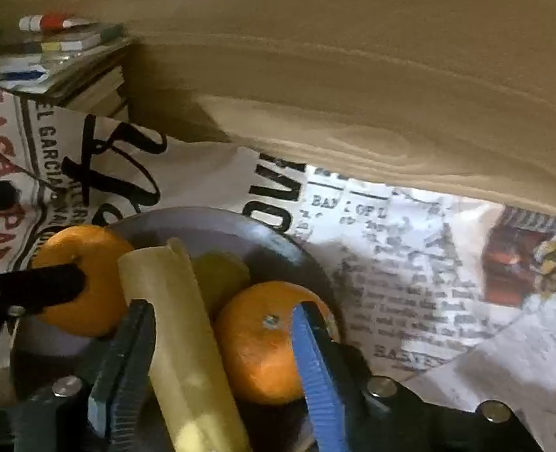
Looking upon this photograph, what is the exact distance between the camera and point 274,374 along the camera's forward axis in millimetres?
169

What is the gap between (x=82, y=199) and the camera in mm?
291

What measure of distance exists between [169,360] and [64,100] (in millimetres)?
211

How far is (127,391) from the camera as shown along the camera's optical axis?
0.265 feet

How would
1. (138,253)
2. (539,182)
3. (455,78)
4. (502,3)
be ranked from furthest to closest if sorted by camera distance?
(539,182), (455,78), (502,3), (138,253)

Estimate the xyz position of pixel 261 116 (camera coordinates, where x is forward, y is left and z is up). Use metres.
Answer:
(0.315, 0.012, 0.090)

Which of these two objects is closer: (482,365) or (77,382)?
(77,382)

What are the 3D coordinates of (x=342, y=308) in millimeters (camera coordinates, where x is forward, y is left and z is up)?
(257, -44, -55)

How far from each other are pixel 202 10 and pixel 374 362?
27.4cm

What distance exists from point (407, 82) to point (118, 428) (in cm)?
26.7

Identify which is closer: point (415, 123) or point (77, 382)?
point (77, 382)

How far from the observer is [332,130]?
0.996 ft

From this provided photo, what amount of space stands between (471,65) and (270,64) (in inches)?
5.88

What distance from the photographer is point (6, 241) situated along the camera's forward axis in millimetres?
270

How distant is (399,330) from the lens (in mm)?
243

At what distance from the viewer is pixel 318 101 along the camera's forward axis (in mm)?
291

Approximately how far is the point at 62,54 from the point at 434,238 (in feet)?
1.081

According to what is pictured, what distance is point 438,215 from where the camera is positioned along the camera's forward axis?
30.6 centimetres

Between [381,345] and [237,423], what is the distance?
11.3 centimetres

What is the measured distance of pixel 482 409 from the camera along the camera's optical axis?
0.073m

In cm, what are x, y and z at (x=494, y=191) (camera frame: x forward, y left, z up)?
(28.6, -17.8, 2.6)

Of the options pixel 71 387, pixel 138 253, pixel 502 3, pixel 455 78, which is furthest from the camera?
pixel 455 78

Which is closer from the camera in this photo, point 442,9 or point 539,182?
point 442,9
